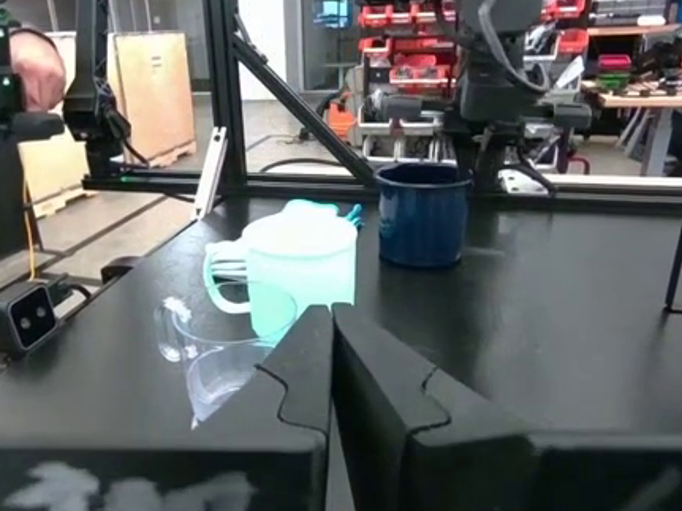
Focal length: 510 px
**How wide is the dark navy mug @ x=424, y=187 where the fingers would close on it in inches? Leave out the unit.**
3.4

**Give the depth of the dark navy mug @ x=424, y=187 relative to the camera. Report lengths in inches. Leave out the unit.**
19.5

